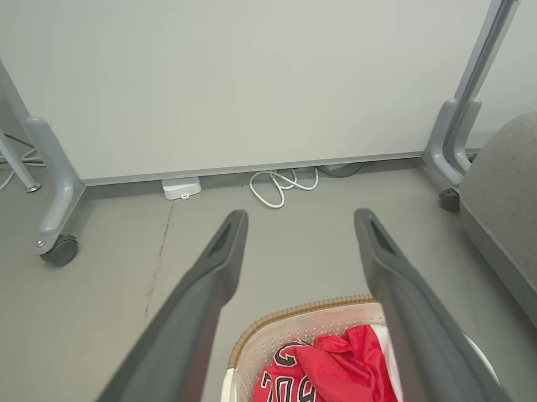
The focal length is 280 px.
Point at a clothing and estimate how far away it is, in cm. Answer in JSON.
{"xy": [323, 377], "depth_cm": 33.0}
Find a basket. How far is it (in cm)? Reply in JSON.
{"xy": [305, 322], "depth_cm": 38.4}
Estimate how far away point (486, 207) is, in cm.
54.2
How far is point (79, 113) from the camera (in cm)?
55.4
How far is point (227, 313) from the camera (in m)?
0.516
